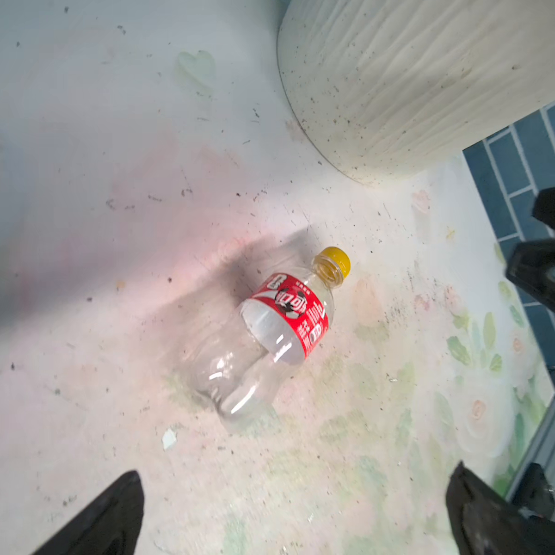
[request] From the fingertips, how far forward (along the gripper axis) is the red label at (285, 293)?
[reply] Roughly 5.4 in
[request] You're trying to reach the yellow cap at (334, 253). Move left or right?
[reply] Right
